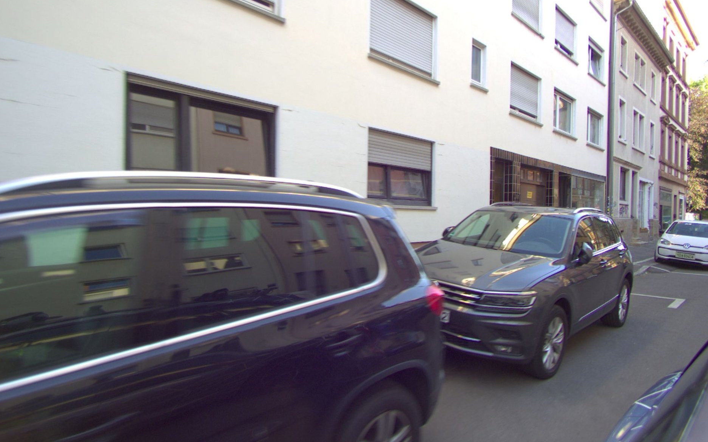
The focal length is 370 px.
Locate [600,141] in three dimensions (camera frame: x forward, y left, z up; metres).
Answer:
(16.44, -10.64, 3.34)

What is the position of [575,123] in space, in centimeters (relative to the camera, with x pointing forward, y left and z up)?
(1416, -826, 353)

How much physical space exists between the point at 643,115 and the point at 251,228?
26062 millimetres

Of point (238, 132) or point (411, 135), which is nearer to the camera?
point (411, 135)

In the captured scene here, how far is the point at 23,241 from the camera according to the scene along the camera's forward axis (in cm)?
105

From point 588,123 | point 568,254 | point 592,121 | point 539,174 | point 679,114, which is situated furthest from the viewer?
point 679,114

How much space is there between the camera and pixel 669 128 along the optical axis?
2507cm

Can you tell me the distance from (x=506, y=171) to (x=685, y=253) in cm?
656

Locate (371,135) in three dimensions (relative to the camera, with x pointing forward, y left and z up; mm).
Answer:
(7224, -337, 1578)

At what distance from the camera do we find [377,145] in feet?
24.0

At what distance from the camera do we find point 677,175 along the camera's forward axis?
26189 millimetres

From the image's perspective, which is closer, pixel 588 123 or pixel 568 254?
pixel 568 254

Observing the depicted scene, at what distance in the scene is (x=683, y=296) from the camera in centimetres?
753

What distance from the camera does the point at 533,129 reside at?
38.3ft

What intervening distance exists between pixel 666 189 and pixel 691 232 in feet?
50.5

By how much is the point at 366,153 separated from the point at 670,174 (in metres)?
26.5

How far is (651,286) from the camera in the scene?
8642 mm

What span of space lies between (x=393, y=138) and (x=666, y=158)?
25102mm

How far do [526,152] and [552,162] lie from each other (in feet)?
5.95

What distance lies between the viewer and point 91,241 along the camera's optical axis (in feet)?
3.77

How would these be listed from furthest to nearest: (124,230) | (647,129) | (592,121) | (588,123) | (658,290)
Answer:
1. (647,129)
2. (592,121)
3. (588,123)
4. (658,290)
5. (124,230)

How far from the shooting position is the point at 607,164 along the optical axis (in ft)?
54.0
